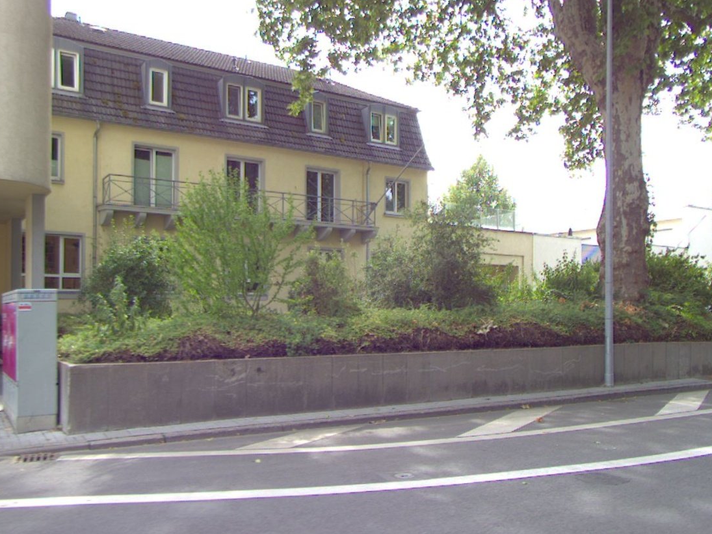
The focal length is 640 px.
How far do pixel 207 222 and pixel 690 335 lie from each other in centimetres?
1205

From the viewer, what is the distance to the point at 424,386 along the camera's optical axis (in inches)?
438

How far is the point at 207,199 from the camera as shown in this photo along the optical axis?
407 inches

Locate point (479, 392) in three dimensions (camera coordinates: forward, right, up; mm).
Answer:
(11660, 2216, -2189)

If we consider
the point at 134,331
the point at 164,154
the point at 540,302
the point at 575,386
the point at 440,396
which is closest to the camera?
the point at 134,331

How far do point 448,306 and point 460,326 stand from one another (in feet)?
3.00

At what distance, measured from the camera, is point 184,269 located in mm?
9805

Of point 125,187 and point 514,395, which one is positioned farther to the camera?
point 125,187

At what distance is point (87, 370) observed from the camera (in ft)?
26.3

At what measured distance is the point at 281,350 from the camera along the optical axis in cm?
999

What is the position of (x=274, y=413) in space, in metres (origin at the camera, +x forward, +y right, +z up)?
(9.35, -1.21, -2.09)

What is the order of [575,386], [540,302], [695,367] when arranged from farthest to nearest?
[695,367], [540,302], [575,386]

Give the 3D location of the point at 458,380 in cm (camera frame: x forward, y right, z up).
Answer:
(1157, 182, -196)

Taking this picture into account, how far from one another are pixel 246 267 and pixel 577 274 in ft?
34.4

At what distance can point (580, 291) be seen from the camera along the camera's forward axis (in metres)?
16.2

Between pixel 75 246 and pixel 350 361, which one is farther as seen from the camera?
pixel 75 246

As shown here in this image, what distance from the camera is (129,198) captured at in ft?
73.1

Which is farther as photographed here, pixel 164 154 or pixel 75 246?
pixel 164 154

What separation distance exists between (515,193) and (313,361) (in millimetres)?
42779

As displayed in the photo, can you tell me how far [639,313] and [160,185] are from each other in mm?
16401

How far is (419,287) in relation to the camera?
1431cm

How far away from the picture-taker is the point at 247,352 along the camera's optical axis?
9440mm

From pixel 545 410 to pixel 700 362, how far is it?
7571 millimetres
